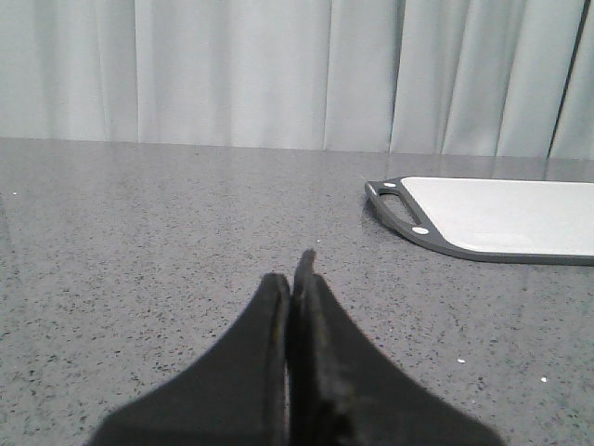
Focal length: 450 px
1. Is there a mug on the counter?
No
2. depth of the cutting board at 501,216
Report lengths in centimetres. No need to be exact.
About 48cm
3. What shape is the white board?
Rectangular
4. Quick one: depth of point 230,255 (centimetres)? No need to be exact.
About 38cm
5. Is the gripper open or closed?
Closed
